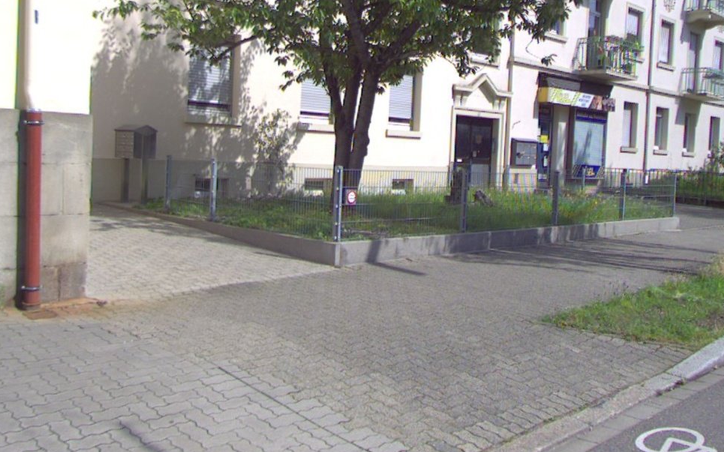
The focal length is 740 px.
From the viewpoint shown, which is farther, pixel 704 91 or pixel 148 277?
pixel 704 91

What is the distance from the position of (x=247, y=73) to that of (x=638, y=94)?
58.3ft

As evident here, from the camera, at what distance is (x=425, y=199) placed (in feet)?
48.0

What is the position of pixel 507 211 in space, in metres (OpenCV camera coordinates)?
(2.23, -0.23, 11.61)

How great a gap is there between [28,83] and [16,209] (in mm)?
977

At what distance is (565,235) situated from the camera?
12.5 meters

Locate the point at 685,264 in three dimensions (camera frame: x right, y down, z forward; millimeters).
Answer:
(4488, 502, 10676)

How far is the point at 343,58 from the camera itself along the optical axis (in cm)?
1177

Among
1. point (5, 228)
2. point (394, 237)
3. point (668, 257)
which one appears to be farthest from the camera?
point (668, 257)

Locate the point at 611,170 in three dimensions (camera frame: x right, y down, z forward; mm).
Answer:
(8622, -1887, 26241)

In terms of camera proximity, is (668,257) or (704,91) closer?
(668,257)

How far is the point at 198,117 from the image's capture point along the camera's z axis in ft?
45.9

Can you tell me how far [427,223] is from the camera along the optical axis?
37.8 ft

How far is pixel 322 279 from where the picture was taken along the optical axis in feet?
25.8

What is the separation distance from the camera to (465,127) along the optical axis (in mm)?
20646

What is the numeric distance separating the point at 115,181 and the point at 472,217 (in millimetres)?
6233

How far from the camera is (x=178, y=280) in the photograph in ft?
24.1

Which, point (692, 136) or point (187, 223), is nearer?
point (187, 223)

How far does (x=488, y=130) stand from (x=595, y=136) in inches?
213

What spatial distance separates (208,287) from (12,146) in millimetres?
2264

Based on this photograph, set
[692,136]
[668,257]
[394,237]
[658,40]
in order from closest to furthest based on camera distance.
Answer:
[394,237] → [668,257] → [658,40] → [692,136]

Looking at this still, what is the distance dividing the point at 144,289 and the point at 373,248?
10.2 feet

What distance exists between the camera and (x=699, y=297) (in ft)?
26.3
